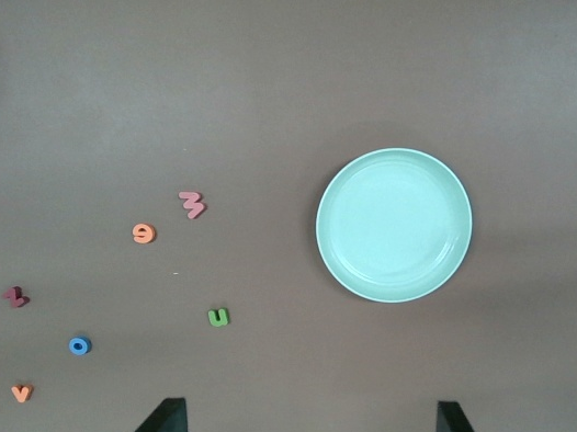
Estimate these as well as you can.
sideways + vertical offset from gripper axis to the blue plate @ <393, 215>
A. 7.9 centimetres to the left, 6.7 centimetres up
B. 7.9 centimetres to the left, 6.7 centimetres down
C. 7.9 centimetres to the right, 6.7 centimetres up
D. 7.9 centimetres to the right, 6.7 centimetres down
C.
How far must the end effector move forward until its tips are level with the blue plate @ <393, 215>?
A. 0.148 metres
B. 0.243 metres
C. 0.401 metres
C.
